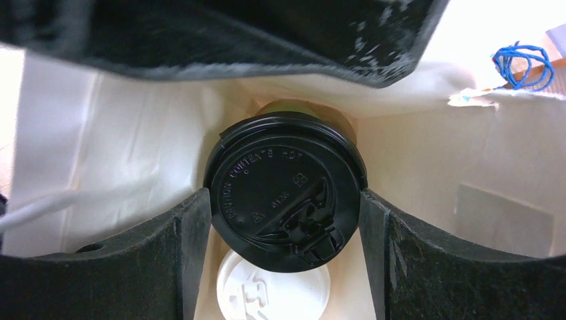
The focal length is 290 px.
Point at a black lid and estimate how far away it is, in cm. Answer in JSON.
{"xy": [286, 180], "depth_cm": 14.7}
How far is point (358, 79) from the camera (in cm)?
7.5
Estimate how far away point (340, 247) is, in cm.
15.3
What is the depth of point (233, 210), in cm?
15.0
